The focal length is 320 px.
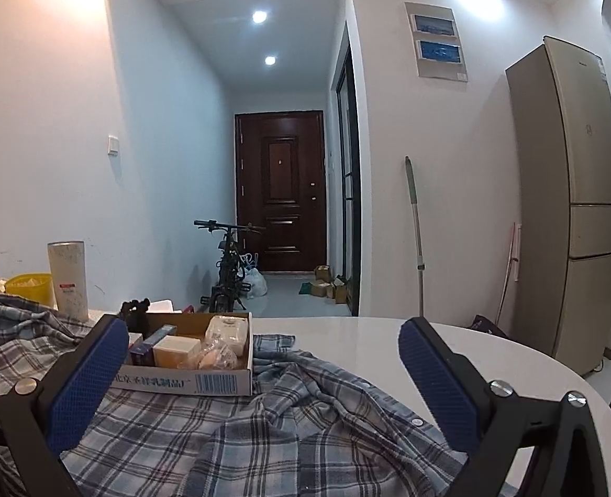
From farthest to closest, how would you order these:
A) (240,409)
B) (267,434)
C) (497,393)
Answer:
(240,409)
(267,434)
(497,393)

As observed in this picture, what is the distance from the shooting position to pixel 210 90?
2.872 m

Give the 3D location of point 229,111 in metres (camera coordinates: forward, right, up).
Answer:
(3.777, -0.943, 1.752)

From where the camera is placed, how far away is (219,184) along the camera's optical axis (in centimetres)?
335.8

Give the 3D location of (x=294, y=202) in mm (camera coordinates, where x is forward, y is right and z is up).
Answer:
(4220, -142, 602)

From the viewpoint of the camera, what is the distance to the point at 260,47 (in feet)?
8.504

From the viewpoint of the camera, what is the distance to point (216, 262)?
3.278m

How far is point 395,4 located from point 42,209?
79.44 inches

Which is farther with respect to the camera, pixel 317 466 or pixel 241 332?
pixel 241 332

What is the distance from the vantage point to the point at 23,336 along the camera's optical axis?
0.370m

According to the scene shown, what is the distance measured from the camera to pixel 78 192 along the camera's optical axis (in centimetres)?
105.2

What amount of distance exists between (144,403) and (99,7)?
5.308ft

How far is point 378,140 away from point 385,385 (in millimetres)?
1362

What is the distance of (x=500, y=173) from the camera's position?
5.057 ft

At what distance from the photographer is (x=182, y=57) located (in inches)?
81.12

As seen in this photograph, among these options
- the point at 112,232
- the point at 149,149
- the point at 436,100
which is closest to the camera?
the point at 112,232

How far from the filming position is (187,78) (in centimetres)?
221.8

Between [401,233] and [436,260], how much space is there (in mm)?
248

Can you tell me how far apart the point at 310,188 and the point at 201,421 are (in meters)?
4.026

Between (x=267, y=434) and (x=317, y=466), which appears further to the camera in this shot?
(x=267, y=434)

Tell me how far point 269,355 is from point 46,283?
485 mm

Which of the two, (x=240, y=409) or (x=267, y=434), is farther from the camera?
(x=240, y=409)

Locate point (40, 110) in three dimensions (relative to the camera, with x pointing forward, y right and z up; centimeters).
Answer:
(75.6, -91.0, 47.2)
